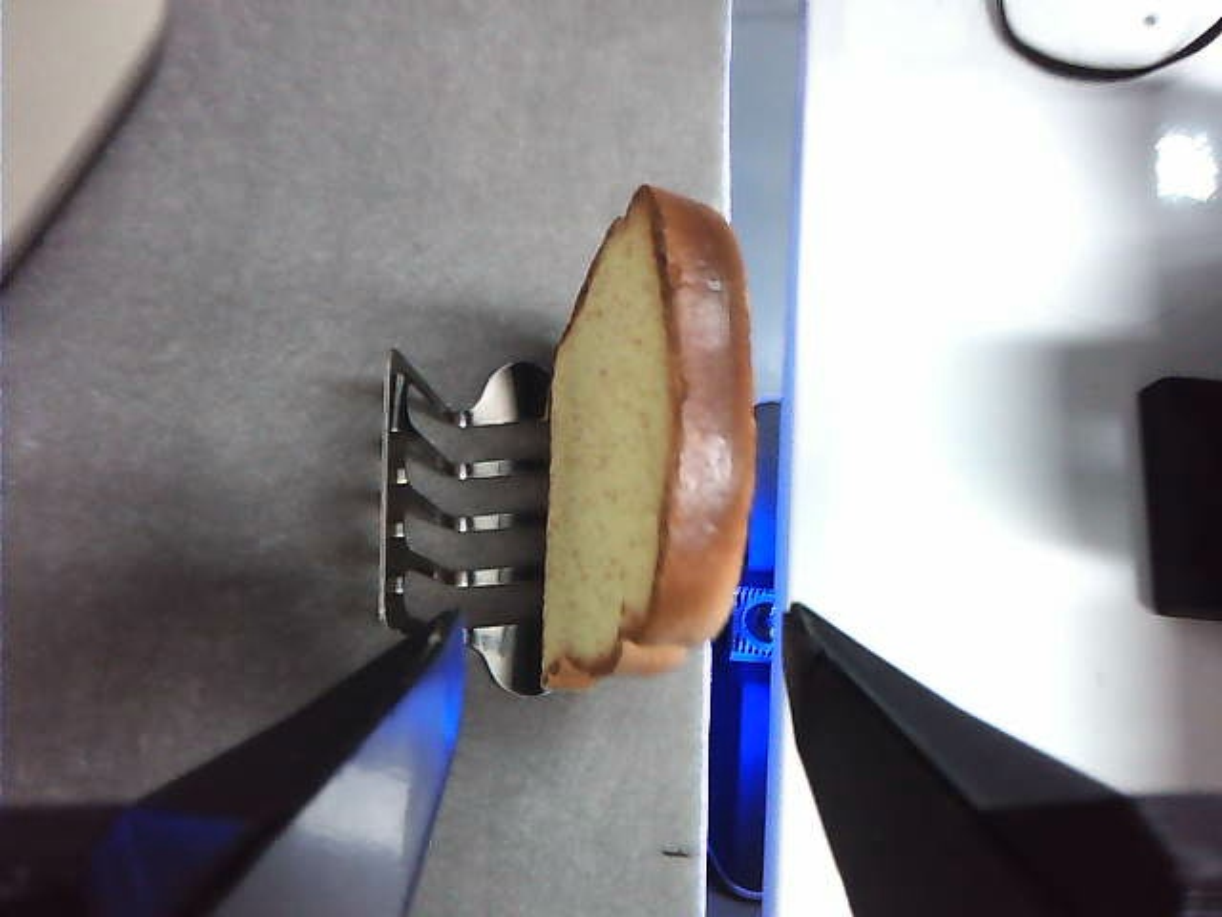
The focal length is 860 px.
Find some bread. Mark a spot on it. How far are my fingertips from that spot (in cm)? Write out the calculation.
Where the fingertips would meet: pixel (632, 668), depth ≈ 12.3 cm
Bread: pixel (652, 383), depth ≈ 17.6 cm
Forward = object depth − fingertip depth = 17.6 − 12.3 = 5.3 cm
Right of the fingertips ≈ 0.4 cm
Down from the fingertips ≈ -4.5 cm
Total distance = √(forward² + right² + down²) = √(5.3² + 0.4² + (-4.5)²) = 7.0 cm
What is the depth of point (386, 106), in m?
0.342
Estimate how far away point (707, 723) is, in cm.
28.3
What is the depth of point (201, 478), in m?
0.297
